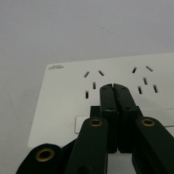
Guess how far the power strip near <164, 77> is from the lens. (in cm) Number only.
13.0
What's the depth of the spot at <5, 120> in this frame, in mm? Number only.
157
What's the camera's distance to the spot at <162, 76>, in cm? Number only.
13.1
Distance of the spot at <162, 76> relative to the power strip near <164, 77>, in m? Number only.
0.002
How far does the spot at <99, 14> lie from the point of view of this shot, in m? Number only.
0.265
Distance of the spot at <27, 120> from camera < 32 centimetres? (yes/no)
Yes.
